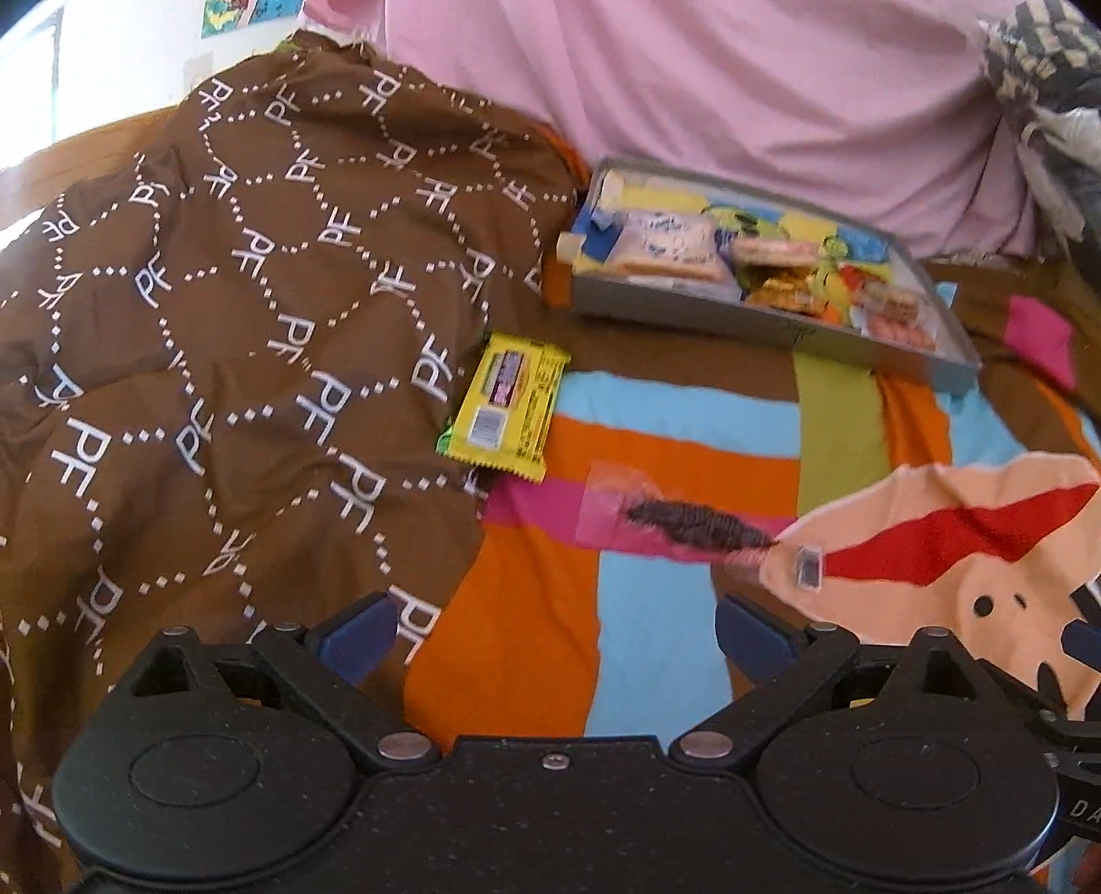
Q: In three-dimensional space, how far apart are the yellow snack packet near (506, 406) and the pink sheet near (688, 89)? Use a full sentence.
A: The yellow snack packet and the pink sheet are 16.8 inches apart.
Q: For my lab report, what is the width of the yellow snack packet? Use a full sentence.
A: The yellow snack packet measures 2.0 inches across.
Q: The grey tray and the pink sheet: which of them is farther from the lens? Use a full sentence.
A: Comparing how far the grey tray and the pink sheet are from the camera, the farther is the pink sheet.
